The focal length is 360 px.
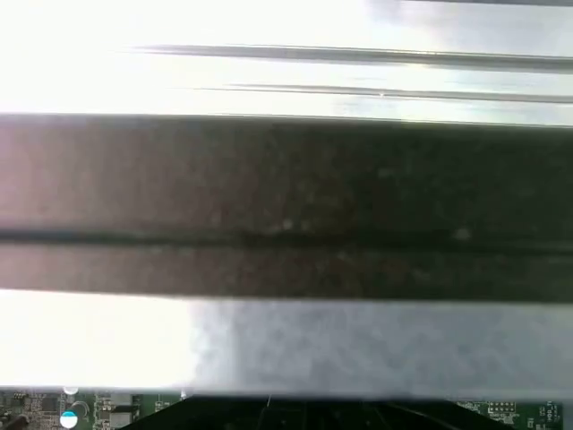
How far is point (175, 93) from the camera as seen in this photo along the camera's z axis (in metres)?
0.190

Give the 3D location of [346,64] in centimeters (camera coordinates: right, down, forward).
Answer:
(3.3, -8.4, 19.1)

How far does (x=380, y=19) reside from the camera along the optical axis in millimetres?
190

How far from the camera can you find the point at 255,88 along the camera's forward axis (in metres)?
0.191

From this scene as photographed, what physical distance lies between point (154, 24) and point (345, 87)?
0.353 ft

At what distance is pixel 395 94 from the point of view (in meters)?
0.189

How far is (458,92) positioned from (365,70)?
0.051m

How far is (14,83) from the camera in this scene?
0.187 meters

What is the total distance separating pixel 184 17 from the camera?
188mm

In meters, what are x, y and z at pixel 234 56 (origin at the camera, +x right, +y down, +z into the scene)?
(-0.028, -0.088, 0.190)

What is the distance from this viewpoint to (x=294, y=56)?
19.2cm

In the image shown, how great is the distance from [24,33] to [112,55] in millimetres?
49

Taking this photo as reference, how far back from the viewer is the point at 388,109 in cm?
19.0

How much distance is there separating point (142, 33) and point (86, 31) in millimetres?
30

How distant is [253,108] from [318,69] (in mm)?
41

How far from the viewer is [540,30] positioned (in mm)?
183

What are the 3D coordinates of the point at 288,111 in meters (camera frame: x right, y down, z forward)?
(0.002, -0.059, 0.192)

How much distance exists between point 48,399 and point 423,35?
26.6cm
